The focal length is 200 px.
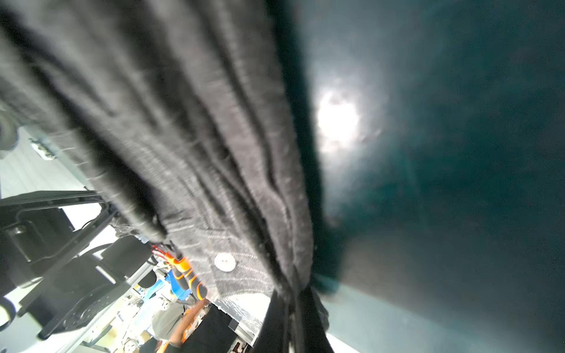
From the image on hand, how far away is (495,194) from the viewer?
3.6 centimetres

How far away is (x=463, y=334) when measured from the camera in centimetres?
6.6

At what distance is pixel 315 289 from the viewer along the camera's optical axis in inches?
4.25

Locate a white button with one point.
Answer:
(224, 262)

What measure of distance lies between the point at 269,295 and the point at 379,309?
0.049 metres

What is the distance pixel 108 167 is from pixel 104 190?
12 mm

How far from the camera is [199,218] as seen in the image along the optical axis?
0.084 m

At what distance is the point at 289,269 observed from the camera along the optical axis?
2.84 inches

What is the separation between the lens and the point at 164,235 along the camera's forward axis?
11.4cm

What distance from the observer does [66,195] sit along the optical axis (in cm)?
18.1

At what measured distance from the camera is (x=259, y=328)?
0.348 meters

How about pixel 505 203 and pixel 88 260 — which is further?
pixel 88 260

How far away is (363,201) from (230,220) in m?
0.048

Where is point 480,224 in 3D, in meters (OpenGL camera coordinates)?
(0.040, -0.010, -0.041)

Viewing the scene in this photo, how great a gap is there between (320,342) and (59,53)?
0.101 metres

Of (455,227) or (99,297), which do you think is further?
(99,297)

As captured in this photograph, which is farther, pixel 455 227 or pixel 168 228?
pixel 168 228

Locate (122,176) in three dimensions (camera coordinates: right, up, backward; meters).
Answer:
(-0.071, -0.002, -0.085)
